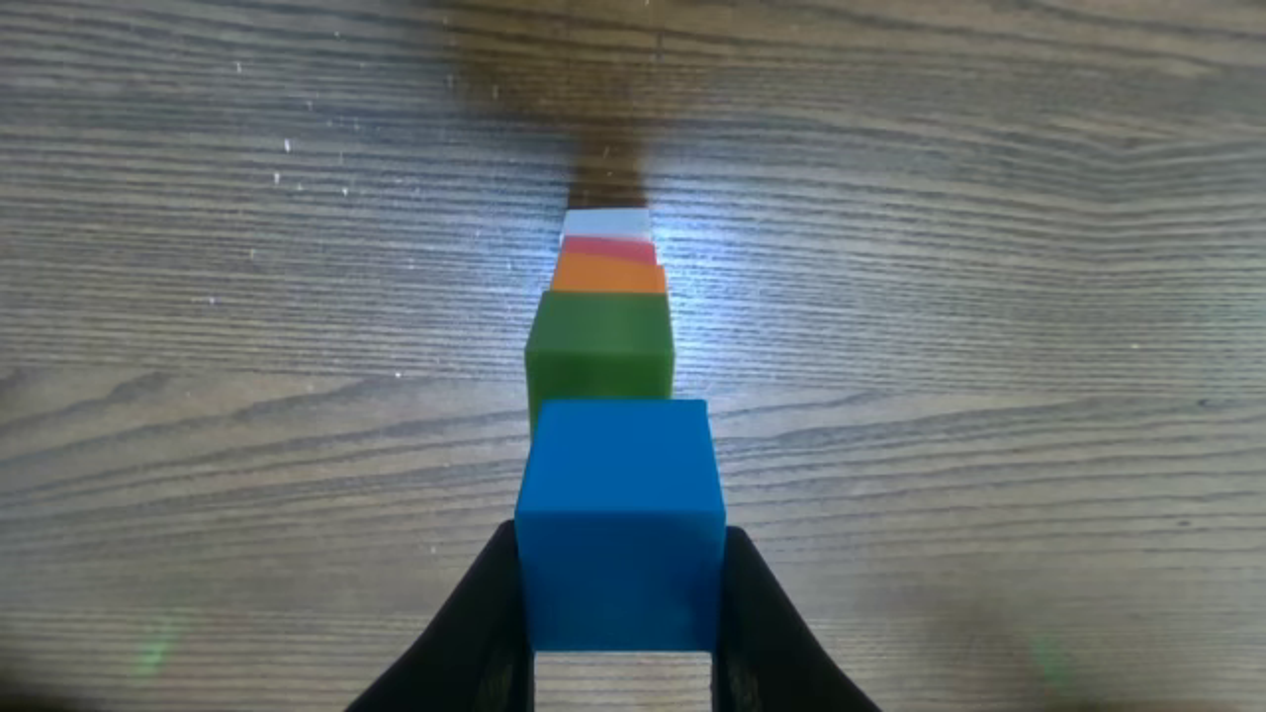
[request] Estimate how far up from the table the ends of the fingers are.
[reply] The drop is 12.7 cm.
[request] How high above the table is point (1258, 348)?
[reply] It's 0.0 cm up.
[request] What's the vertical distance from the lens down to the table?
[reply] It's 20.2 cm up.
